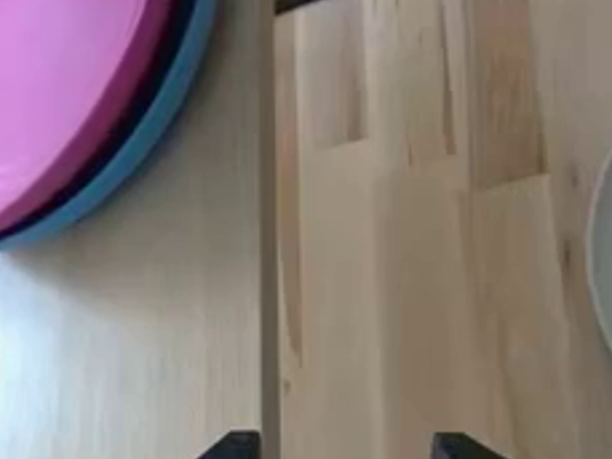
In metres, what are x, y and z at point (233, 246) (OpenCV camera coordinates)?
(-0.026, 0.007, 0.310)

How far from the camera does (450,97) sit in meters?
0.460

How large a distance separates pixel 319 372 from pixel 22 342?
6.24 inches

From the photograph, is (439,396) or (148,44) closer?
(148,44)

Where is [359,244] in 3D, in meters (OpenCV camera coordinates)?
(0.027, 0.009, 0.458)

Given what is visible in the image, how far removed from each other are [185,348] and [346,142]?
209mm

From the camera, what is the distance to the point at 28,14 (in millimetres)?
378

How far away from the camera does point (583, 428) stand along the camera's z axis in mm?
372

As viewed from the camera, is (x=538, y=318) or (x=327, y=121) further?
(x=327, y=121)

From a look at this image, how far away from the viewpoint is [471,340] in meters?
0.410

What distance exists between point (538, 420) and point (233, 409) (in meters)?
0.161

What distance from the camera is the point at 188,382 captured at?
30.0 cm

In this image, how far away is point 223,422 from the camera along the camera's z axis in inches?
11.34

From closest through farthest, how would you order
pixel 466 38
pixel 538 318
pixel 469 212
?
pixel 538 318 < pixel 469 212 < pixel 466 38

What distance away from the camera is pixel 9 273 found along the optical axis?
1.195 ft

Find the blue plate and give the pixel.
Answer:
(172, 60)

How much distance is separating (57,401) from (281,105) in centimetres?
24.6

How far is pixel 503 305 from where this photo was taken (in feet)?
1.340
